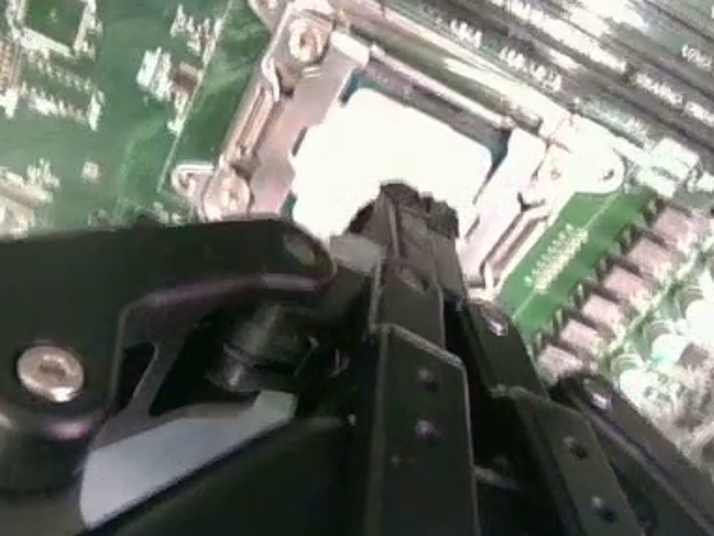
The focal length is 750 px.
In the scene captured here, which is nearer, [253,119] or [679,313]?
[253,119]

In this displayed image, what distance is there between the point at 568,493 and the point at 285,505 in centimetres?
3.2

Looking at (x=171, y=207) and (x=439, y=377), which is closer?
(x=439, y=377)

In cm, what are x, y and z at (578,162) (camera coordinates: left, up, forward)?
(-5.5, 2.7, 18.7)

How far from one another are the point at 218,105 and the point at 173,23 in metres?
0.023

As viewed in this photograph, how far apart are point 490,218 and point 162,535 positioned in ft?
0.472

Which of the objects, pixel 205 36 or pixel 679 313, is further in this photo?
pixel 679 313

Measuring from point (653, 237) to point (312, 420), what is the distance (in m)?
0.138

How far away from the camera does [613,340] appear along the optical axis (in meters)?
0.218

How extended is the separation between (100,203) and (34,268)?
0.450ft

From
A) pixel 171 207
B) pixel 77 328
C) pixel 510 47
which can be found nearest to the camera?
pixel 77 328

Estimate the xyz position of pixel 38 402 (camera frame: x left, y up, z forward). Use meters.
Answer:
(0.028, -0.012, 0.065)

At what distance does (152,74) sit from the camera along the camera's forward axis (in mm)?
187

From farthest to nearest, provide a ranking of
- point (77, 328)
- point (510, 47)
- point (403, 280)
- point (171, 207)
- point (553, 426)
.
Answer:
point (171, 207) > point (510, 47) > point (403, 280) > point (553, 426) > point (77, 328)

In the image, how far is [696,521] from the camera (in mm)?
97

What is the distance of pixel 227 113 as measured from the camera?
0.191 m

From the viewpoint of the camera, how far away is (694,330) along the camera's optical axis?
21.3 centimetres

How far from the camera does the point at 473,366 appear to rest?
11.1 cm

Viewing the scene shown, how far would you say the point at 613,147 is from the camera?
185 mm

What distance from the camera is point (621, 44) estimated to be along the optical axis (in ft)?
0.559

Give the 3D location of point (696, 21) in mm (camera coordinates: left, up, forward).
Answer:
(-76, 55, 166)

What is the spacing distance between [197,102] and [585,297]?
117 millimetres

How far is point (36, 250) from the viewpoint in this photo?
0.269 feet
